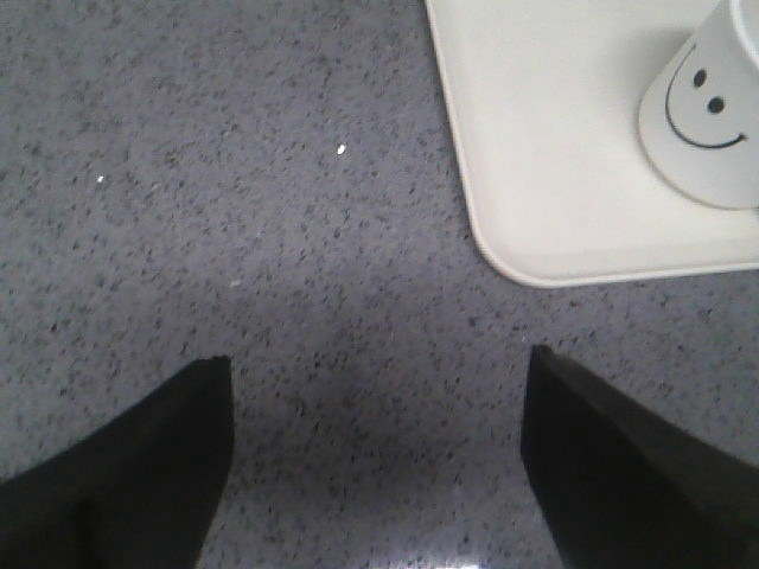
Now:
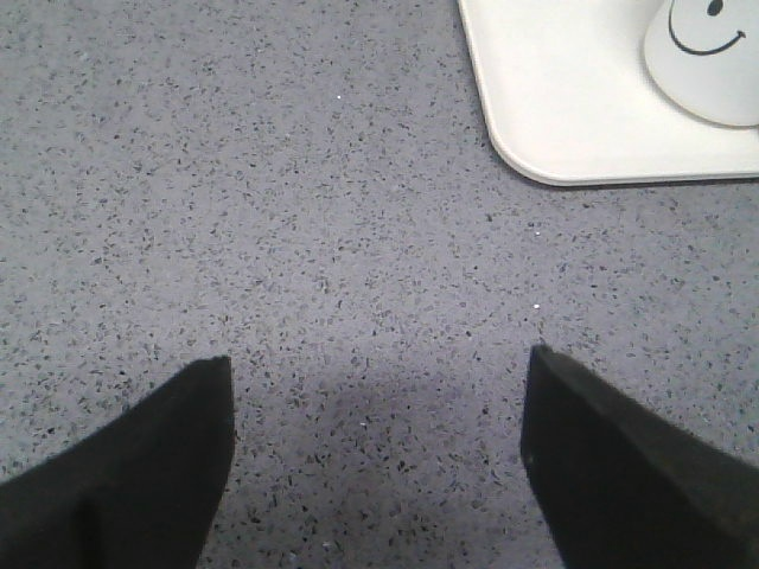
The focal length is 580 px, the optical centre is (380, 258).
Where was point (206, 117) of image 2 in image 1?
[172, 219]
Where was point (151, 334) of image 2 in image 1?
hidden
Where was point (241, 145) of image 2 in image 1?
[209, 250]
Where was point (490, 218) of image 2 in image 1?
[473, 323]
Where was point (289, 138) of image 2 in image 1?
[261, 238]
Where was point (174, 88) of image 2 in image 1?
[136, 185]
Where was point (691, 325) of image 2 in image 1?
hidden
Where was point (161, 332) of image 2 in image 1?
hidden
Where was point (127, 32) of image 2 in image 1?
[83, 119]
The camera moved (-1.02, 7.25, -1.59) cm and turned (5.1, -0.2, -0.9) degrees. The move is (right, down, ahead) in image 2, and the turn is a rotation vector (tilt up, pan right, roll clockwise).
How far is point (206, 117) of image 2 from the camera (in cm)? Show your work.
In image 1: (172, 219)
Lens distortion: small
With the camera's turn undone = (172, 219) rotated by (-5.1, 0.2, 0.9) degrees = (175, 267)
Disparity in y = 267 - 117 = 150 px
Pixels from centre = 267 - 258 = 9 px
Depth = (focal length · move down - pixels from centre · move ahead) / disparity = (580 · 7.25 - 9 · (-1.59)) / 150 = (4205 - (-14.31)) / 150 = 4219.31 / 150 = 28.1 cm
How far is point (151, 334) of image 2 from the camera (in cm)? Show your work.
In image 1: hidden, so can't triangulate
Depth ≈ 23.4 cm
